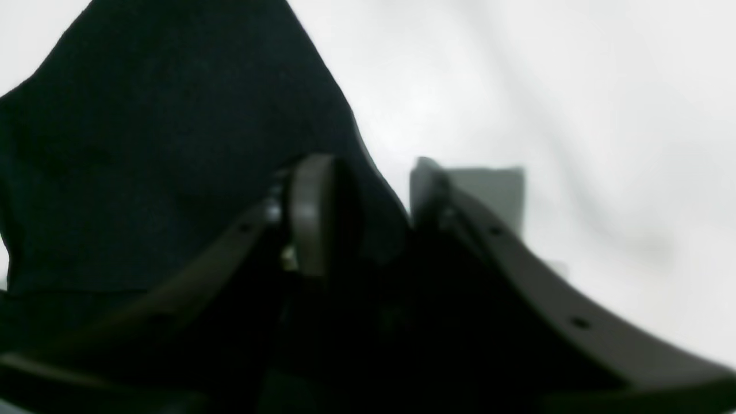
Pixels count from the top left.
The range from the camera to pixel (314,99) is 13.3 cm.
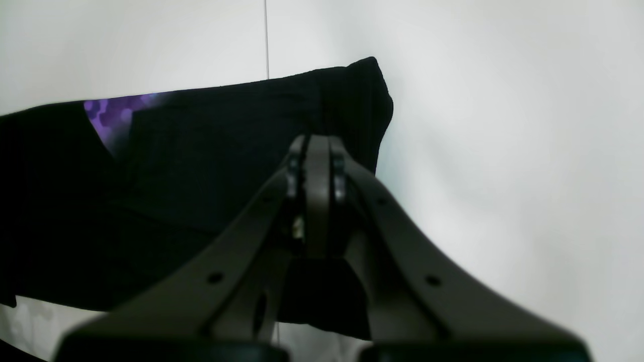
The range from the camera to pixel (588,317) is 22.4 cm.
